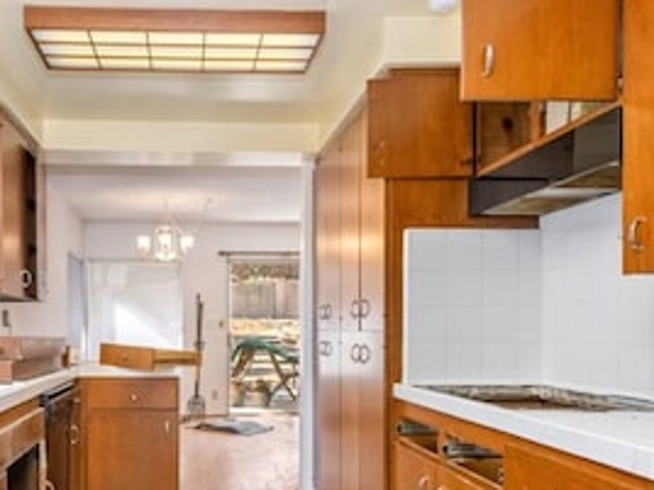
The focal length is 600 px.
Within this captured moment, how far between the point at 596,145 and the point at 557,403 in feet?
2.56

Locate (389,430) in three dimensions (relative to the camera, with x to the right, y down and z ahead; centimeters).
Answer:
(23, 78, 254)

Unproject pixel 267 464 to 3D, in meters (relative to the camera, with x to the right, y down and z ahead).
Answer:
(-0.48, 1.71, 4.50)

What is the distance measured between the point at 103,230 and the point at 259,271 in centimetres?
195

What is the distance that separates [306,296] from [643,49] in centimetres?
240

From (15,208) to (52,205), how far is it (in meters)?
2.19

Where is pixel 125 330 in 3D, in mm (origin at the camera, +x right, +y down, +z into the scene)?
(-2321, 971, 6510)

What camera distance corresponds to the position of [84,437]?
3.03 m

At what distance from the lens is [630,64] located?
71.6 inches

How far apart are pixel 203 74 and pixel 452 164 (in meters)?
1.26

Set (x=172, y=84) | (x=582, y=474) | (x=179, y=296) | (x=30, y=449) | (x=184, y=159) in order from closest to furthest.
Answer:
(x=582, y=474) < (x=30, y=449) < (x=172, y=84) < (x=184, y=159) < (x=179, y=296)

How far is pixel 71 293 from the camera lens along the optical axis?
578 cm

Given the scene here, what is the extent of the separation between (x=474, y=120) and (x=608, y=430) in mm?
1530

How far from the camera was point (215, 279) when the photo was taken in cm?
697

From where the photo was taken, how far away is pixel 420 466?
86.1 inches

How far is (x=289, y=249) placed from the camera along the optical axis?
7.08 metres

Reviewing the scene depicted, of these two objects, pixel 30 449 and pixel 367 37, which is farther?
pixel 367 37

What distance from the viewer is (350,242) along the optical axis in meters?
3.08

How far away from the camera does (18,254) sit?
288 centimetres

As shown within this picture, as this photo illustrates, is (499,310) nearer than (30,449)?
No

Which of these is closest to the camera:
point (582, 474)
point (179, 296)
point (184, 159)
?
point (582, 474)

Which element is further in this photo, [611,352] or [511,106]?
[511,106]

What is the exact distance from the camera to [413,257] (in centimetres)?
264
